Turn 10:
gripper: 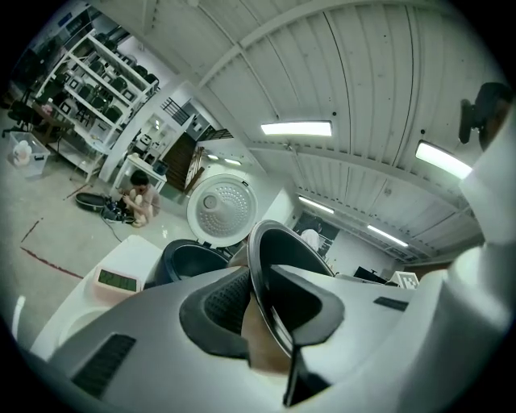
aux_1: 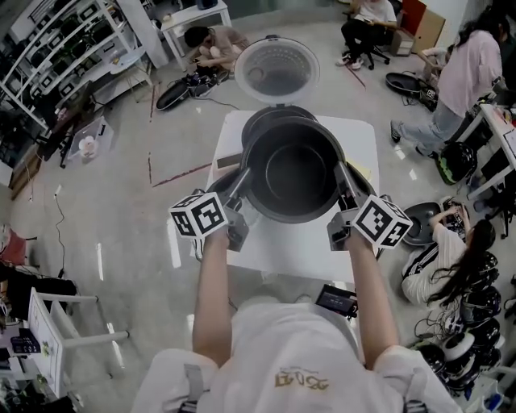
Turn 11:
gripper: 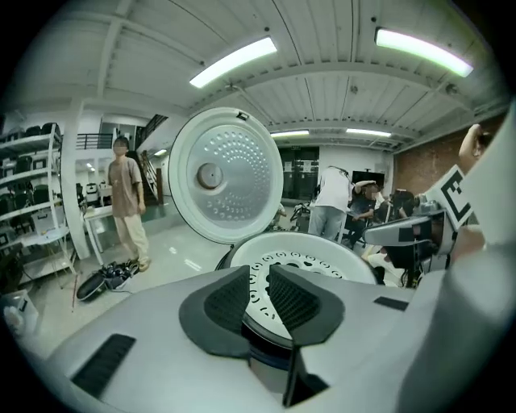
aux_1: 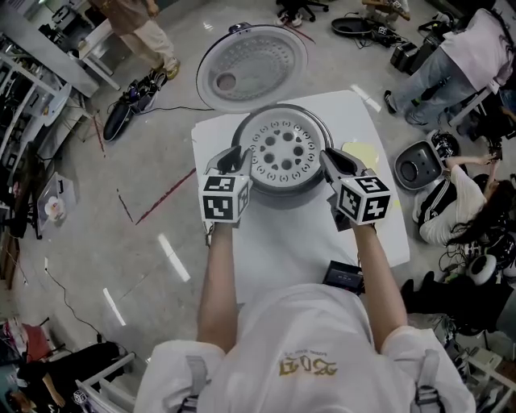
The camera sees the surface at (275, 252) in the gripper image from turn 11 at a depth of 0.8 feet.
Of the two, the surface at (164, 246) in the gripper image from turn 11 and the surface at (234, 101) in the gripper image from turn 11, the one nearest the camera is the surface at (164, 246) in the gripper image from turn 11.
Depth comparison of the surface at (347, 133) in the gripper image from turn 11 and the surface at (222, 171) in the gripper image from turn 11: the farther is the surface at (347, 133) in the gripper image from turn 11.
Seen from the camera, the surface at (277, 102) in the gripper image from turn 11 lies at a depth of 7.2 feet.
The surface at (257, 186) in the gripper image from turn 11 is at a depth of 0.9 feet.
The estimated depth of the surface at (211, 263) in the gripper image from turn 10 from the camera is 1.3 feet.
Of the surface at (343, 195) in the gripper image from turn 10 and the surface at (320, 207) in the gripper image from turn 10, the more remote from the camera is the surface at (320, 207) in the gripper image from turn 10.
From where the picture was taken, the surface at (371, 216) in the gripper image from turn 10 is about 8.7 feet away.
